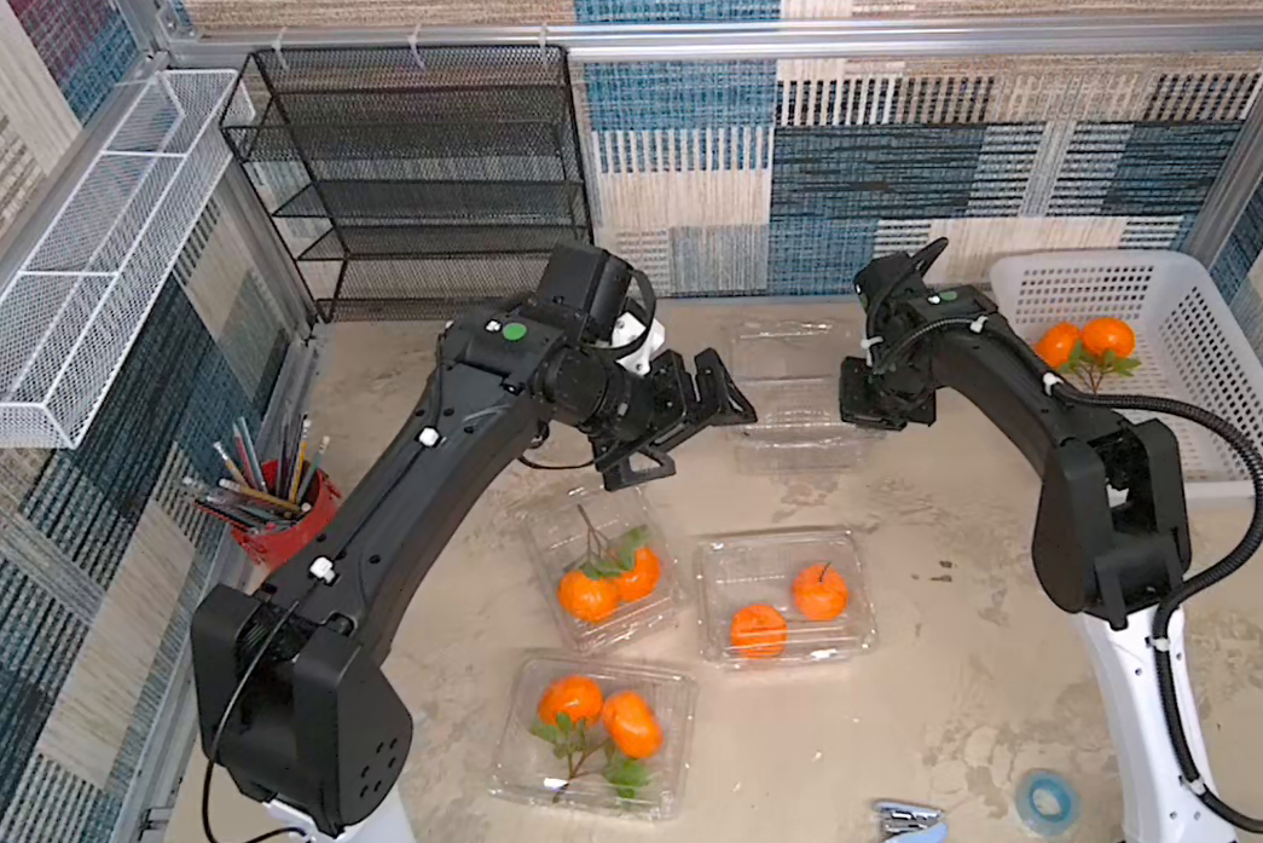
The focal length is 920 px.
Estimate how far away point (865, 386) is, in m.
0.958
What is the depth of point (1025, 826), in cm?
81.3
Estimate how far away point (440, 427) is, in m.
0.539
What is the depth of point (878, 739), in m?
0.868
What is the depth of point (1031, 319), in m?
1.179
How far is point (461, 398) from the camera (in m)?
0.553
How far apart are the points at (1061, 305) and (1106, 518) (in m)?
0.595
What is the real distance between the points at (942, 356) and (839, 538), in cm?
24.9
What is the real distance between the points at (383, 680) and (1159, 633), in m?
0.517
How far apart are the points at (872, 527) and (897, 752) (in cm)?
24.2
